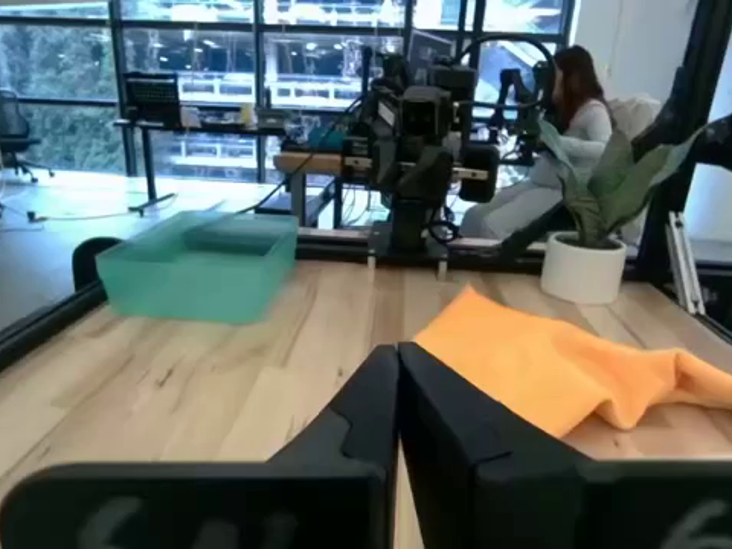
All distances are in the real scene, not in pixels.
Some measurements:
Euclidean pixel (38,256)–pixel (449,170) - 3.1 m
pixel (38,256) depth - 2.9 m
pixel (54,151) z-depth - 4.0 m
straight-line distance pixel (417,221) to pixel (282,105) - 3.3 m
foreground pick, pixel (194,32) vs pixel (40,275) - pixel (40,275)
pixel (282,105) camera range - 3.7 m
